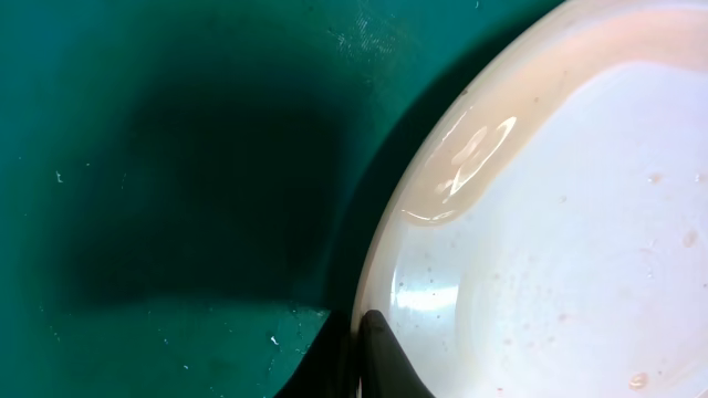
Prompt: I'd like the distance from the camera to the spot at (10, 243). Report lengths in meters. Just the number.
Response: 0.086

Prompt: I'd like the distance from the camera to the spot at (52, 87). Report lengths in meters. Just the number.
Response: 0.078

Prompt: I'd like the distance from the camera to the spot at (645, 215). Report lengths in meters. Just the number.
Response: 0.110

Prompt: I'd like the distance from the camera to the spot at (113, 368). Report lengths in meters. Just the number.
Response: 0.100

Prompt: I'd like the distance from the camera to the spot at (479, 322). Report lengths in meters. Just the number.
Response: 0.109

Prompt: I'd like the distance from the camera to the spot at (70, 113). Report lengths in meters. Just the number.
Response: 0.080

